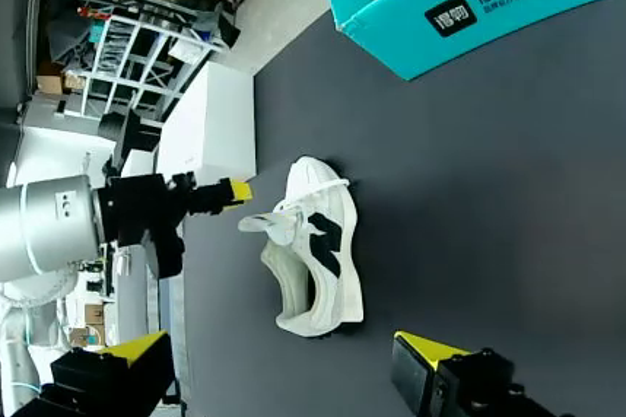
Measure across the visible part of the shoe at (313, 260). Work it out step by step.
Physical span ≈ 24.3 cm
Edge pixels: (286, 185), (337, 326)
Span in the image = √((337 − 286)² + (326 − 185)²) = 150 px
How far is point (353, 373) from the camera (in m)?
0.430
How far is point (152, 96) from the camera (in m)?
4.409
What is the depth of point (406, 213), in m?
0.398
